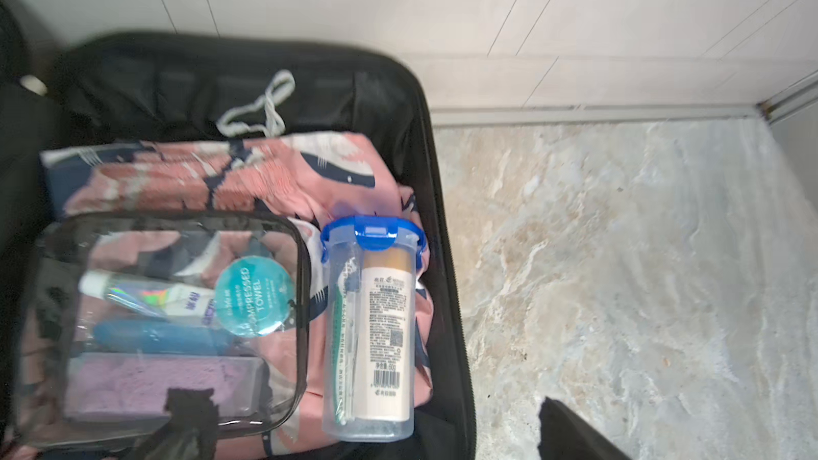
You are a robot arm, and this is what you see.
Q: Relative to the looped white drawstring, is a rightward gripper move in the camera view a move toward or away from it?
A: away from
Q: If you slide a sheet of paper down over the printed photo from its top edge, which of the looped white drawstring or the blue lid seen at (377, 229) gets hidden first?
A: the looped white drawstring
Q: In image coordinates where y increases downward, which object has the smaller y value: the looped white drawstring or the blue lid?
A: the looped white drawstring
